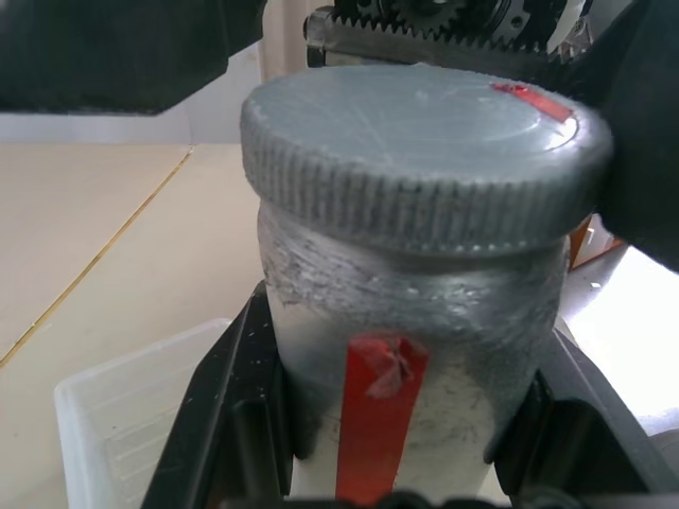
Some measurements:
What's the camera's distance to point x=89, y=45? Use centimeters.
6.4

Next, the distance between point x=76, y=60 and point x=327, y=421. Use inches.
2.6

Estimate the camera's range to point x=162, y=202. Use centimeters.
47.6

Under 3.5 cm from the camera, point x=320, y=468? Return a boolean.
False

